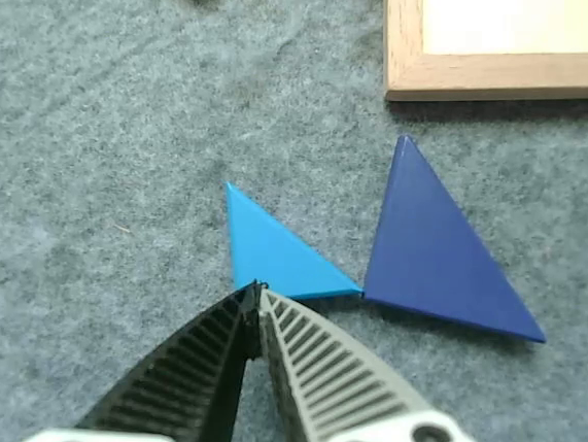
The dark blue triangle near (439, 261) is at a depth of 0.123 m.
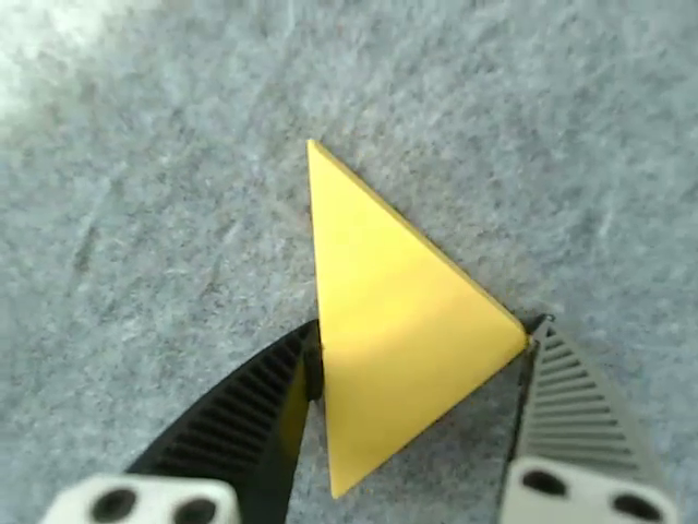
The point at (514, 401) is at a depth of 0.132 m.
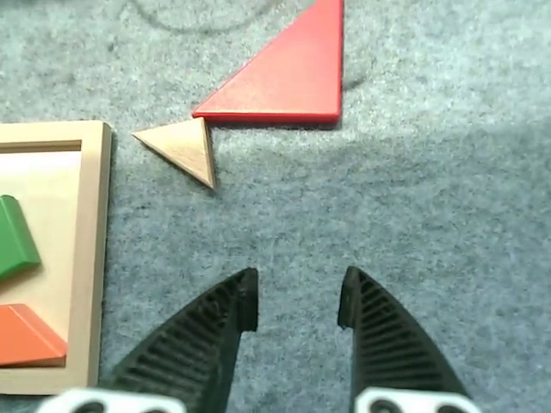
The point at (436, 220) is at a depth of 0.172 m.
